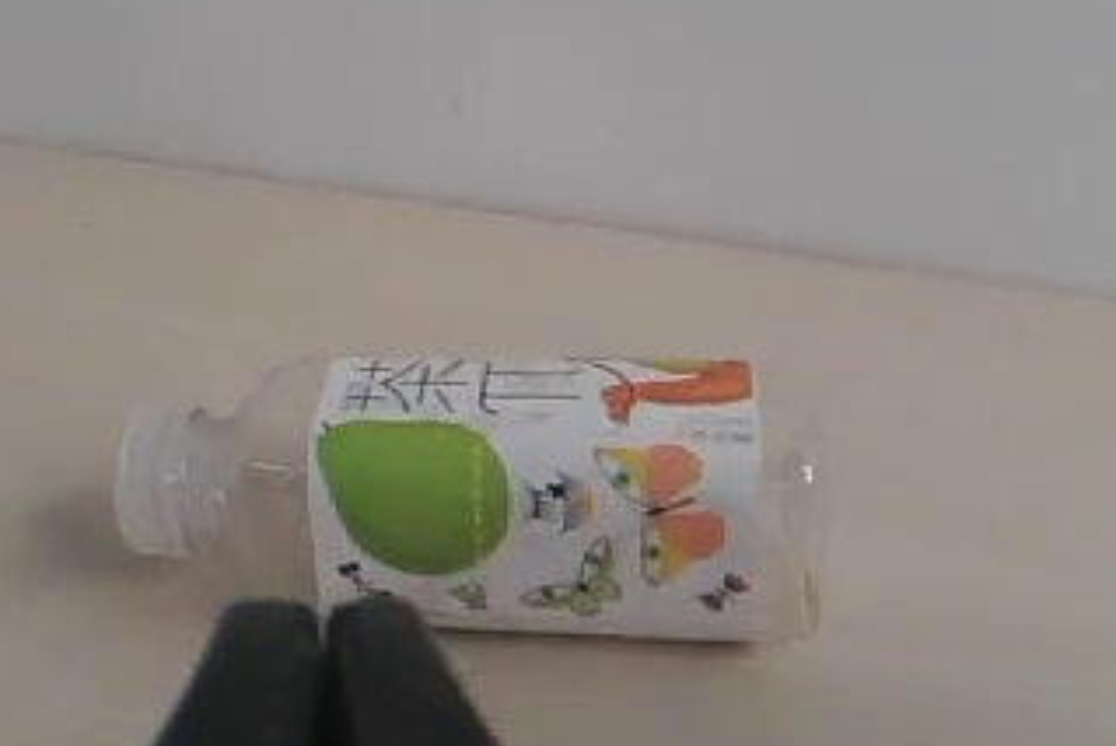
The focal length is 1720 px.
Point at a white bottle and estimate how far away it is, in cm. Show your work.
Pixel: (516, 492)
Opposite edges: (117, 499), (816, 499)
Size in the image = 816 - 117 = 699 px
Physical size ≈ 18.0 cm
Depth = focal length * physical size / size in the image = 1720 * 18.0 / 699 = 44.3 cm
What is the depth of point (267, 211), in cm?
71.2
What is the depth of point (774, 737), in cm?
41.1
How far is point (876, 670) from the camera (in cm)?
42.9
